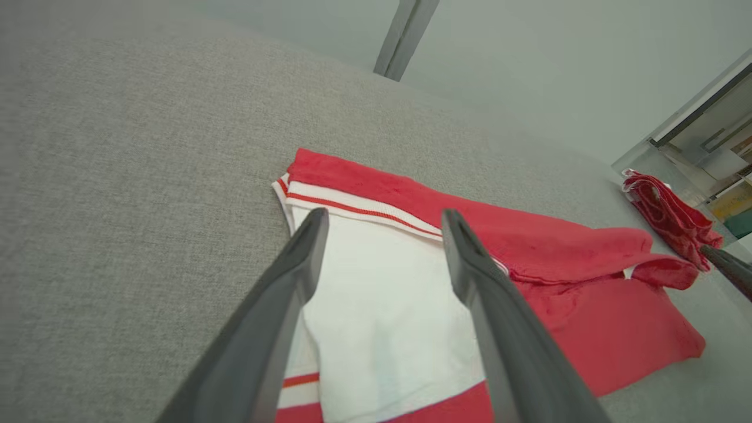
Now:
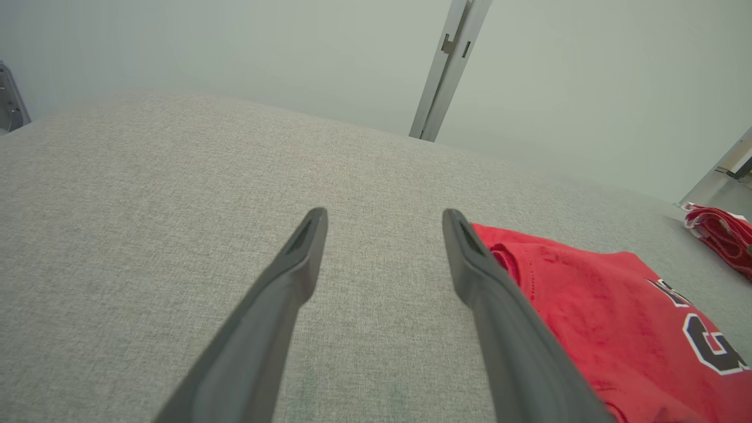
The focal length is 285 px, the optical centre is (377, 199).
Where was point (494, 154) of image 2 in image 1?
[457, 102]
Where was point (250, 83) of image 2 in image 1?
out of view
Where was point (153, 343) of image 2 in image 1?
[68, 321]
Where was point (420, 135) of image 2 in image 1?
[386, 70]
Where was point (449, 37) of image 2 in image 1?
out of view
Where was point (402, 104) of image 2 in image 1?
[369, 34]
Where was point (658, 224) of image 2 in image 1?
[600, 186]
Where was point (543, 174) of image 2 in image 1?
[507, 129]
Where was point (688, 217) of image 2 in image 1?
[626, 182]
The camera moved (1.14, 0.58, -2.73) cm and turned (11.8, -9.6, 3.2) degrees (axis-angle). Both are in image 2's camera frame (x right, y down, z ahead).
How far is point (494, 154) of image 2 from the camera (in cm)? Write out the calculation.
Match in image 1: (457, 102)
Lens distortion: small
Corrected for the turn = (457, 102) rotated by (-11.8, 9.6, -3.2) degrees = (502, 155)
Disparity in x = 502 - 494 = 8 px, too small to triangulate
Depth by eye ≈ 82.4 cm
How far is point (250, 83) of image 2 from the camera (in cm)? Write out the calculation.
Match in image 1: out of view, so can't triangulate
Depth by eye ≈ 67.1 cm
